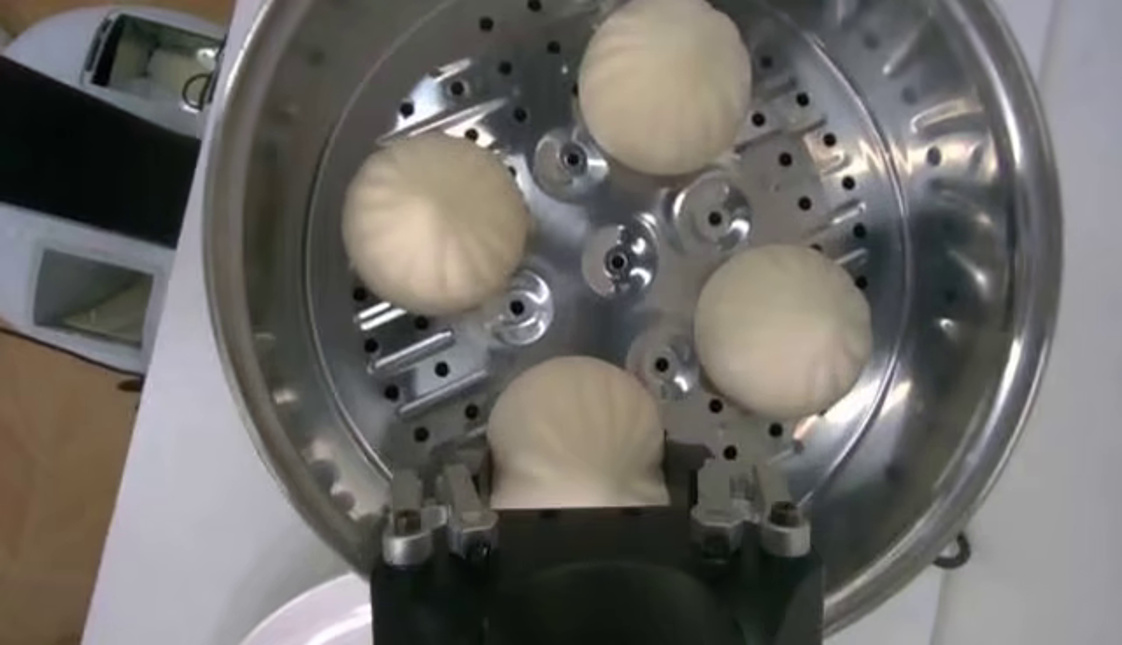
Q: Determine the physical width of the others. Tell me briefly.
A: In reality, the others are 7.3 cm wide.
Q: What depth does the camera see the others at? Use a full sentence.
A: The z-distance from the camera to the others is 21.8 cm.
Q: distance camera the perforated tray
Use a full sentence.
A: The distance from the camera to the perforated tray comes out to 26.6 cm.
